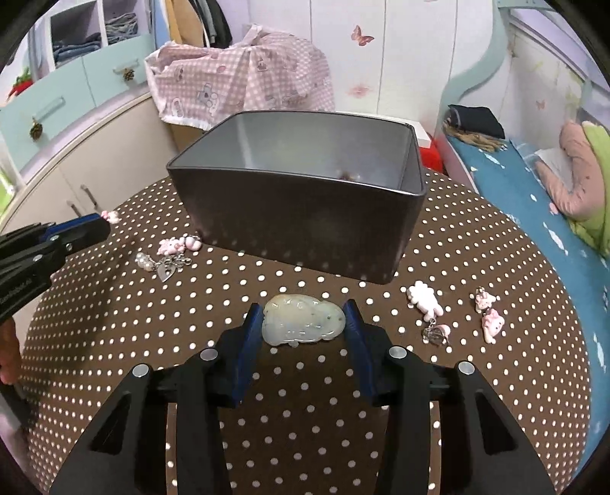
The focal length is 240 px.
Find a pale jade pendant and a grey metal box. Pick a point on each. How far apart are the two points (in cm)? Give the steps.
Pale jade pendant: pixel (303, 319), depth ≈ 12.0 cm
Grey metal box: pixel (305, 213), depth ≈ 11.6 cm
Gap across the image ≈ 5.4 cm
Depth gap = 12.0 - 11.6 = 0.4 cm
Total distance = sqrt(gap across the image^2 + depth gap^2) = sqrt(5.4^2 + 0.4^2) = 5.4 cm
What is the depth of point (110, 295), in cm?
14.5
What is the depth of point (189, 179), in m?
0.122
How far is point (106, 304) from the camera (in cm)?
13.9
